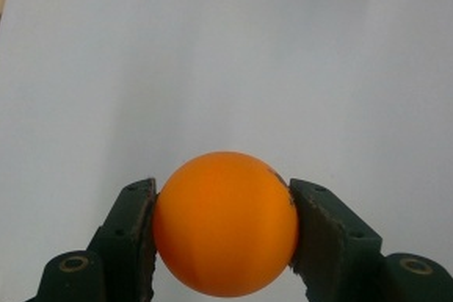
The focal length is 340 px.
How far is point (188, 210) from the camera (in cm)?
7.9
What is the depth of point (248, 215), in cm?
7.6
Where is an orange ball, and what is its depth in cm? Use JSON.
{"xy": [226, 224], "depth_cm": 7.6}
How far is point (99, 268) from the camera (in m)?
0.061
